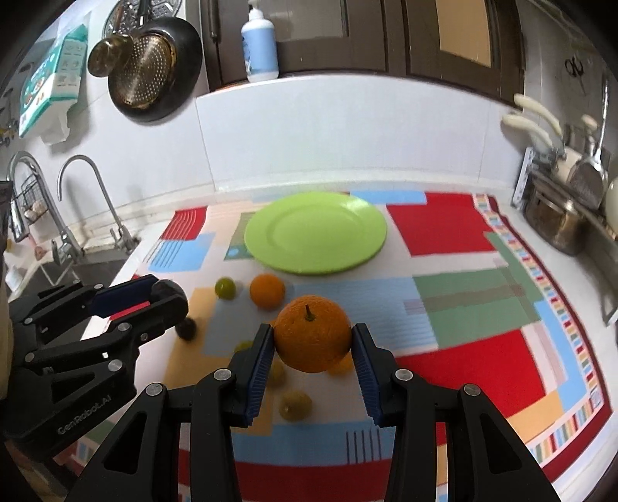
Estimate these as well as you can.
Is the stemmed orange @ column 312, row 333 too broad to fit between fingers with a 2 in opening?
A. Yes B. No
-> B
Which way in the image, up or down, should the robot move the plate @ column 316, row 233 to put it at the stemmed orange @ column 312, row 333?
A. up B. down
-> B
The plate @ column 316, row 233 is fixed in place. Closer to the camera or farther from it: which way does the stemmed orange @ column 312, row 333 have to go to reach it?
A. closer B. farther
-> B
